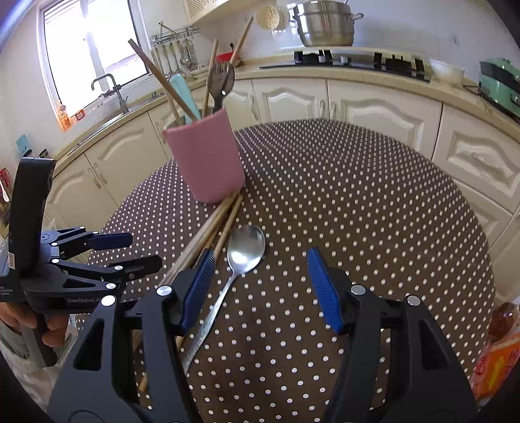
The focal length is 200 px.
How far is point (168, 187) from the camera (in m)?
0.28
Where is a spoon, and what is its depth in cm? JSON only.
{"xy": [246, 247], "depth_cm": 16.2}
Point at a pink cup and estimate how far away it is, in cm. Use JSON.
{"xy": [204, 149], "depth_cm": 18.7}
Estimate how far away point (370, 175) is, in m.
0.21
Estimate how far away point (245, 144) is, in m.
0.32
